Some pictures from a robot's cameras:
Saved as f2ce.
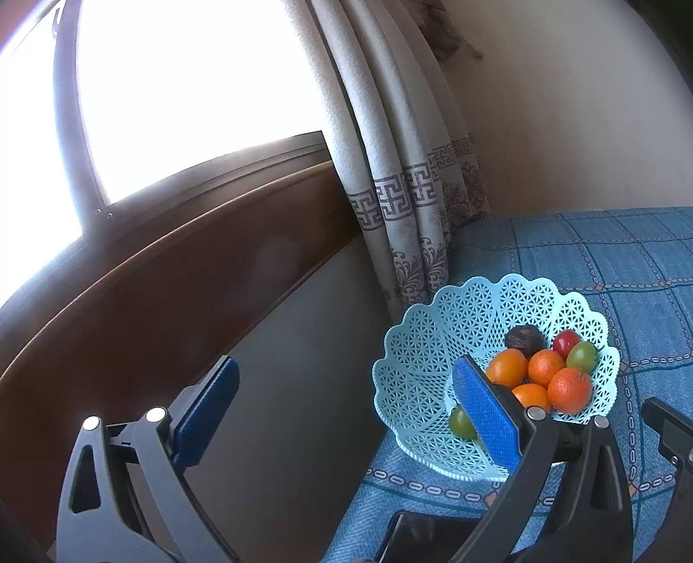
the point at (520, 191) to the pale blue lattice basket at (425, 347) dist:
41.4 inches.
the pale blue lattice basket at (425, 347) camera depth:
10.2 inches.
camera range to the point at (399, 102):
9.4 inches.
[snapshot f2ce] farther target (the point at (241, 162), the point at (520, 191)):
The point at (520, 191).
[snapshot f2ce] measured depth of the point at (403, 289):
12.9 inches.
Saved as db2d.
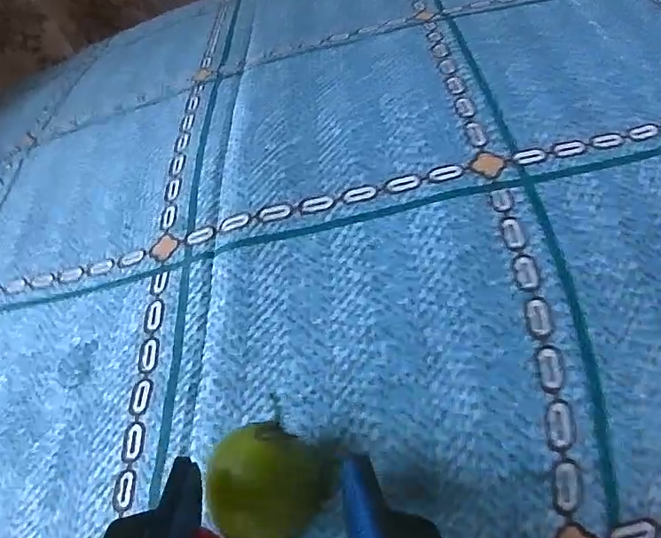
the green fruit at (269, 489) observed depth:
4.7 inches.
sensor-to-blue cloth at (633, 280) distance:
5.7 inches.
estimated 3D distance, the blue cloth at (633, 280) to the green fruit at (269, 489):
4.6 inches.
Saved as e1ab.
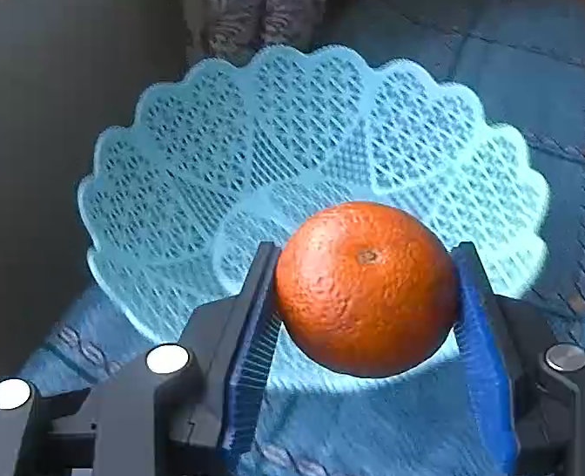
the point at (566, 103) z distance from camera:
14.2 inches.
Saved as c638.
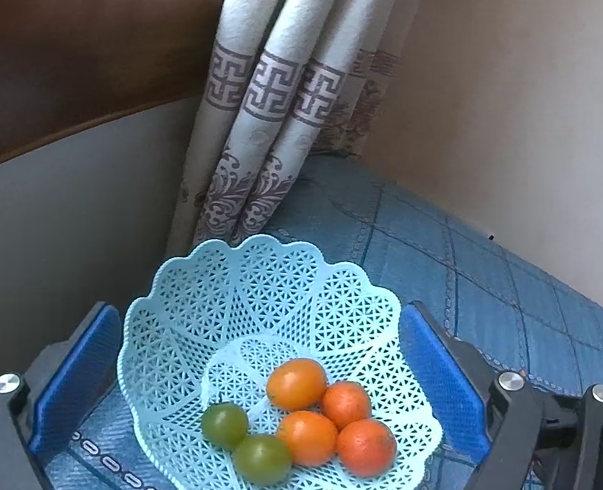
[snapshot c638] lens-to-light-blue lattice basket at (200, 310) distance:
10.1 inches.
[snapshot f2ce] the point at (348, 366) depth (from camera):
13.0 inches.
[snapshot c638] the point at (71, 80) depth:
6.9 inches.
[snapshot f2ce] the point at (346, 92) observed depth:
9.6 inches.
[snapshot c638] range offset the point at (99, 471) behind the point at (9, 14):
2.0 inches.
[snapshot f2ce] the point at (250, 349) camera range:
9.2 inches.
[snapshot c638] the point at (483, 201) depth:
45.4 inches.
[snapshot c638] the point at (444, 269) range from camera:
17.6 inches.
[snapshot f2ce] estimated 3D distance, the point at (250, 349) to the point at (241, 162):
10.2 inches.
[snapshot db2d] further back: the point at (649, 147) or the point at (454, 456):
The point at (649, 147).
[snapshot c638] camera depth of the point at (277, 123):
10.7 inches.
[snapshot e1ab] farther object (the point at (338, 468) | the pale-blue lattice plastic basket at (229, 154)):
The pale-blue lattice plastic basket at (229, 154).
